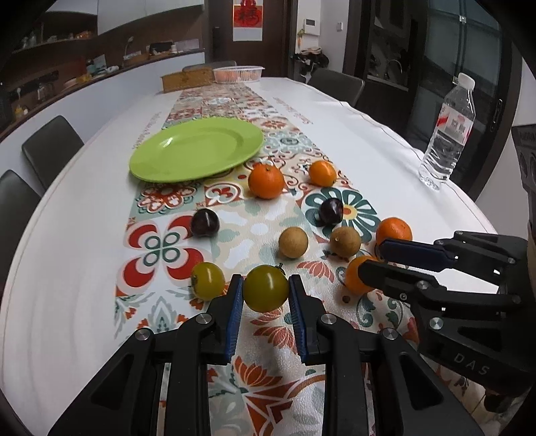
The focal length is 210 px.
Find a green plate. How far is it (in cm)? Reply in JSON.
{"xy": [198, 149], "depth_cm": 30.3}
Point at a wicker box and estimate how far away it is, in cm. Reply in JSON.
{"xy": [188, 80], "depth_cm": 76.5}
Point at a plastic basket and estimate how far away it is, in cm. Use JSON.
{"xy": [239, 73], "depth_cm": 76.7}
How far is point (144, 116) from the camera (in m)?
0.503
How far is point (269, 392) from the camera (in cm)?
10.6
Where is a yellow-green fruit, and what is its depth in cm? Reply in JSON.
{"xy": [265, 287], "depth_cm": 10.8}
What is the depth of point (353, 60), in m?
1.299
